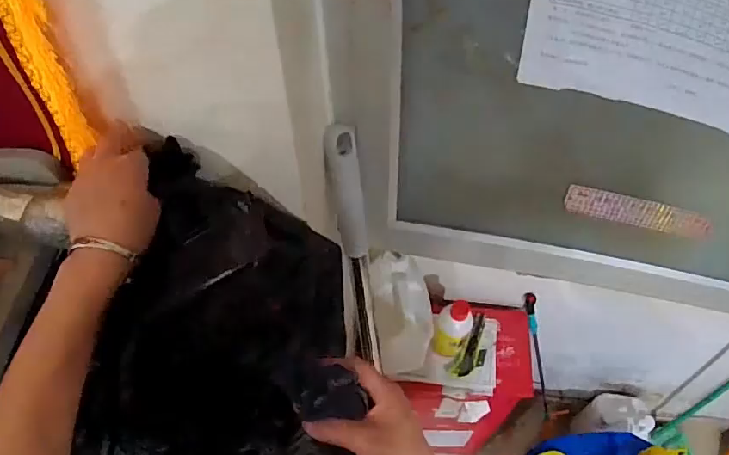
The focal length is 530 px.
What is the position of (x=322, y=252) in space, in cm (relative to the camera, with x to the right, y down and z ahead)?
(-3.8, 2.3, 48.7)

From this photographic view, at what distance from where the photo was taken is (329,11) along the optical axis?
40.4cm

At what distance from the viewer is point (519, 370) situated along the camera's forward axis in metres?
0.96

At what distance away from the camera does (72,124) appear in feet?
1.21

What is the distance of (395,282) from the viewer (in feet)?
2.79

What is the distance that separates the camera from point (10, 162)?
0.42m

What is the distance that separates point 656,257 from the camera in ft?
1.76

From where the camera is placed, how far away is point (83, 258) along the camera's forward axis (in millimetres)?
330

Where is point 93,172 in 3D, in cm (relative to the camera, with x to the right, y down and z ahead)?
(-20.2, -4.7, 36.2)

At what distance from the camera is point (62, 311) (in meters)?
0.30

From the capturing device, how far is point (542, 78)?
1.371ft

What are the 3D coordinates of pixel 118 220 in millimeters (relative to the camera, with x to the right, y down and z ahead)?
(-172, -9, 346)
